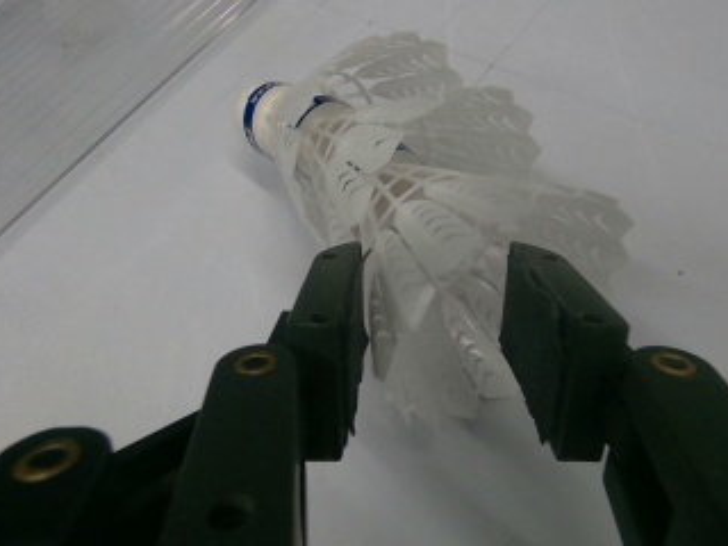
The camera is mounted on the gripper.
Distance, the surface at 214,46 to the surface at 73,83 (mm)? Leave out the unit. 71
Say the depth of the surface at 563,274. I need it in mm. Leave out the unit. 87
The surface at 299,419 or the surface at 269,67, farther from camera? surface at 269,67
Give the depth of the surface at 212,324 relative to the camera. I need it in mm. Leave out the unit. 161
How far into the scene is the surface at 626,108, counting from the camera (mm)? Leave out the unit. 157
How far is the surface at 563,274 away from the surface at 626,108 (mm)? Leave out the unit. 102
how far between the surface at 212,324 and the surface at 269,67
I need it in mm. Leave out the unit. 115
